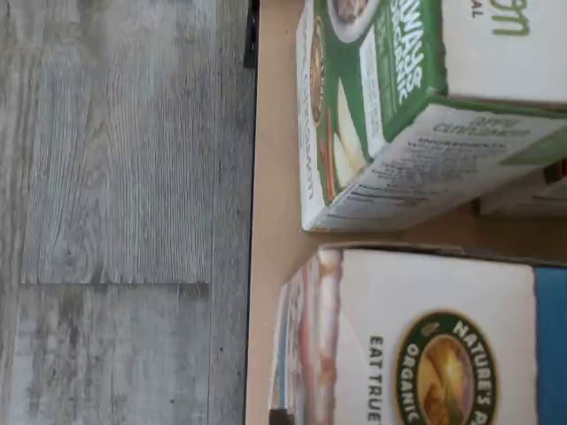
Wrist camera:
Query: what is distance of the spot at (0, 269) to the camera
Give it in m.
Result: 0.377 metres
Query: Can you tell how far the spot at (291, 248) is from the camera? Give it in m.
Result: 0.320 metres
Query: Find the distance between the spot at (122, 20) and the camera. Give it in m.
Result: 0.420 metres
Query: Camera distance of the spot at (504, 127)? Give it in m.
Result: 0.139 metres
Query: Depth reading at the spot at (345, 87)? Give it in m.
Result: 0.197 metres
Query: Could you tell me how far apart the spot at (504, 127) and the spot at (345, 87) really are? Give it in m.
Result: 0.072 metres
